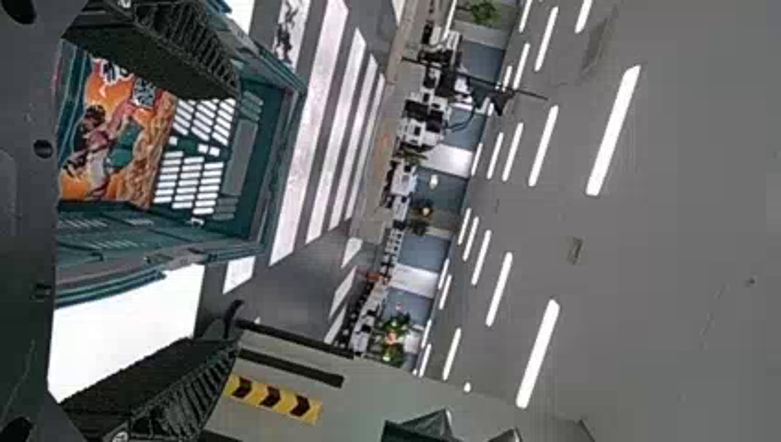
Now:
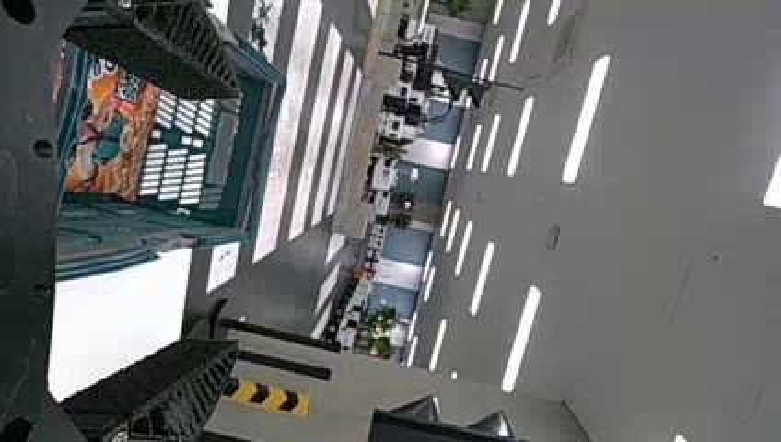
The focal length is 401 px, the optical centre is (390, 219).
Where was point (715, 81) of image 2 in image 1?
[754, 95]
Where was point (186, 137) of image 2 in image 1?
[203, 144]
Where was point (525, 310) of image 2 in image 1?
[543, 324]
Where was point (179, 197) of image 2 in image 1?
[193, 206]
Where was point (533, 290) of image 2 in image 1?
[551, 304]
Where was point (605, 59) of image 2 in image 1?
[635, 69]
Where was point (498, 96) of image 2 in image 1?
[521, 104]
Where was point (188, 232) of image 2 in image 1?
[198, 247]
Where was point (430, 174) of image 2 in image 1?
[449, 181]
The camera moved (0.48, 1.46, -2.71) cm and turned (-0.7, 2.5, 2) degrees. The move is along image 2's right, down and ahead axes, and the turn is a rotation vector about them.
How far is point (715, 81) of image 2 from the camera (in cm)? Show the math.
Same point in image 1: (754, 95)
Lens distortion: small
With the camera's turn undone = (754, 95) rotated by (0.7, -2.5, -2) degrees = (720, 82)
Disparity in x = 720 − 715 = 5 px, too small to triangulate
Depth by eye ≈ 234.7 cm
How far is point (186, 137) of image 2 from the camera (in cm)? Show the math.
Same point in image 1: (203, 144)
Lens distortion: small
With the camera's turn undone = (203, 144) rotated by (0.7, -2.5, -2) degrees = (178, 144)
Disparity in x = 178 − 186 = -8 px, too small to triangulate
Depth by eye ≈ 48.1 cm
